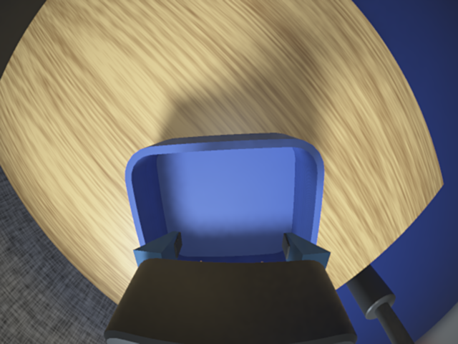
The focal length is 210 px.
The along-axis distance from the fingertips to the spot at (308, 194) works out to 7 cm.
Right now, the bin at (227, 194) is 12 cm from the gripper tips.
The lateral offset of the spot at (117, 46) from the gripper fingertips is 16 cm left.
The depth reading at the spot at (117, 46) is 23 cm.
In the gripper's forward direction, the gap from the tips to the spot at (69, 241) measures 12 cm.
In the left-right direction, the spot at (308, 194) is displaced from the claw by 8 cm right.
